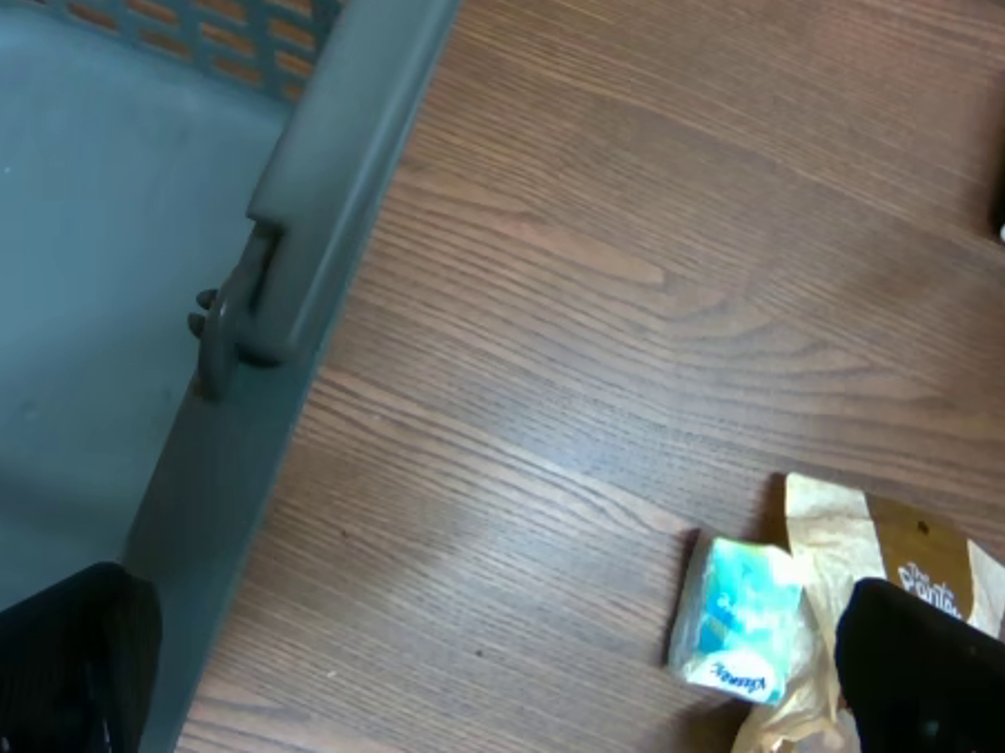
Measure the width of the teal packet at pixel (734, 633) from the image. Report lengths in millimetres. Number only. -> 57
